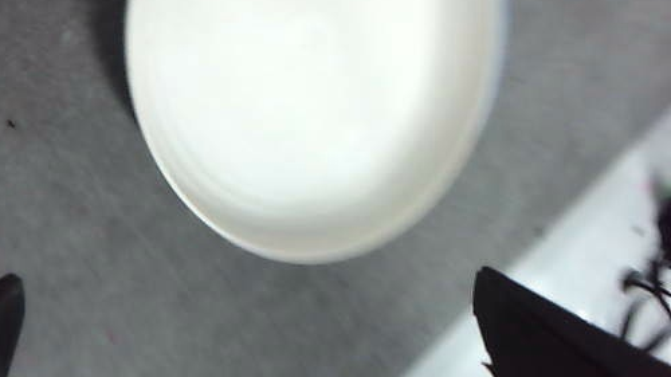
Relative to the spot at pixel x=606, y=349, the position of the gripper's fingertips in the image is higher.
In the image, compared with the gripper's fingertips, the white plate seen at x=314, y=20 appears higher.
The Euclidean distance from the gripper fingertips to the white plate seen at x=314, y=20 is 20 centimetres.
